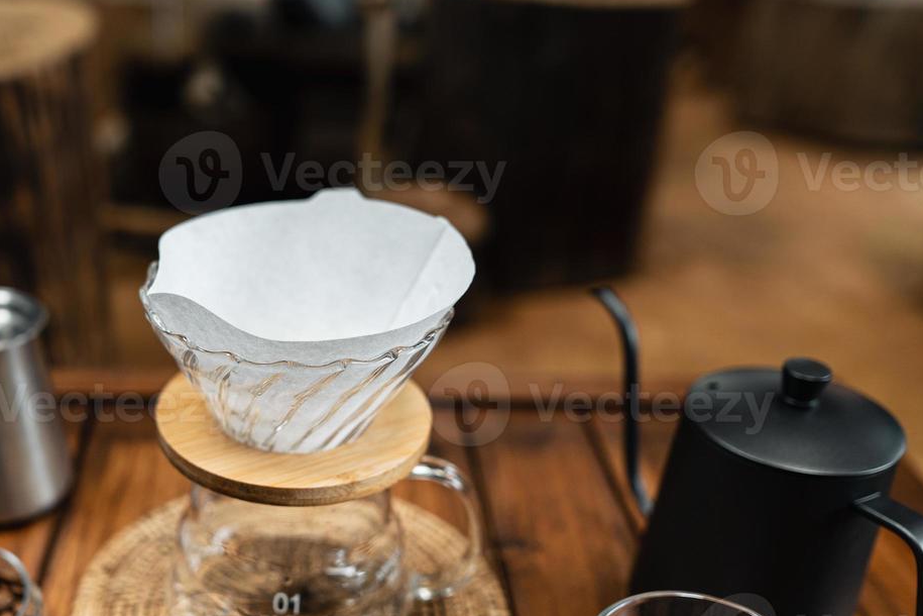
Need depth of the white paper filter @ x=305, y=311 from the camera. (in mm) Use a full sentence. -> The depth of the white paper filter @ x=305, y=311 is 559 millimetres.
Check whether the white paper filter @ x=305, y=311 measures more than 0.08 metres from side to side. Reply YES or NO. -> YES
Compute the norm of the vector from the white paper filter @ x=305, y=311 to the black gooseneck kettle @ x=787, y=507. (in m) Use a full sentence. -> As the crow flies, the white paper filter @ x=305, y=311 to the black gooseneck kettle @ x=787, y=507 is 0.206 metres.
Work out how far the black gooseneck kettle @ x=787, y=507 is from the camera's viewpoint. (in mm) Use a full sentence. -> The z-distance from the camera to the black gooseneck kettle @ x=787, y=507 is 511 millimetres.
